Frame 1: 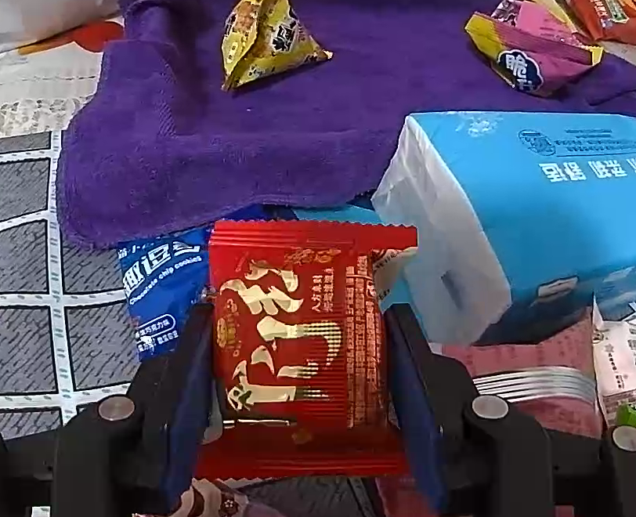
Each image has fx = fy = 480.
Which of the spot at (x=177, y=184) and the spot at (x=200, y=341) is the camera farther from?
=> the spot at (x=177, y=184)
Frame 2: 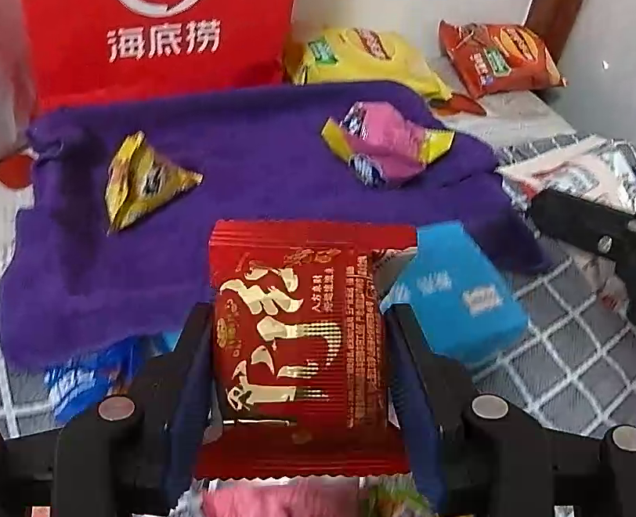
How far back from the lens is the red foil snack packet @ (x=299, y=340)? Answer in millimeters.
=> ~102mm
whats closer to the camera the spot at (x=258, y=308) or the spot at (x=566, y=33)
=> the spot at (x=258, y=308)
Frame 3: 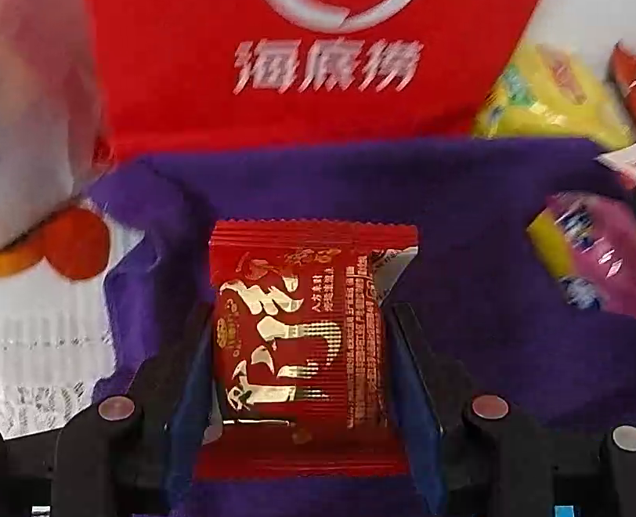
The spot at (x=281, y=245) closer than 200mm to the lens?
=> yes
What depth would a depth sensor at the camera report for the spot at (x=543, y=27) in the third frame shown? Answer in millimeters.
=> ~373mm
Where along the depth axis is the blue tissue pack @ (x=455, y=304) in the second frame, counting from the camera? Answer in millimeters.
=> ~256mm
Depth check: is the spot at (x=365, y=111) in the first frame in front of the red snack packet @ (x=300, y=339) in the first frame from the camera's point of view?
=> no
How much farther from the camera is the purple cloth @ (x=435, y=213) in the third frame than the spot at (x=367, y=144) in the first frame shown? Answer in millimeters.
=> 97mm
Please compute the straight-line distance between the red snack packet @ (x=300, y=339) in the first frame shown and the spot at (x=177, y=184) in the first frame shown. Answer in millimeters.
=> ~102mm
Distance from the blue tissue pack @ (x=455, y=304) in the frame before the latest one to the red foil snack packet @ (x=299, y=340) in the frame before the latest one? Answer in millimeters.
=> ~173mm
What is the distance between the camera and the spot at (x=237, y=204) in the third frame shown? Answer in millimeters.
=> ~265mm
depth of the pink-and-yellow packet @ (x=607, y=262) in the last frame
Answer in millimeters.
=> ~237mm
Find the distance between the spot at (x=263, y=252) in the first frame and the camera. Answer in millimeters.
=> ~111mm
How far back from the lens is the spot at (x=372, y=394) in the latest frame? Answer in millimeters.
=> ~101mm
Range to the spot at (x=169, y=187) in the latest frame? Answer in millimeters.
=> ~230mm
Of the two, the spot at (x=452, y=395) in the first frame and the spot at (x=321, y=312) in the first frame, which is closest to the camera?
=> the spot at (x=452, y=395) in the first frame
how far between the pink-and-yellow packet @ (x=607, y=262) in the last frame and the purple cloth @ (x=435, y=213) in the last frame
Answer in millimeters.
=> ~110mm
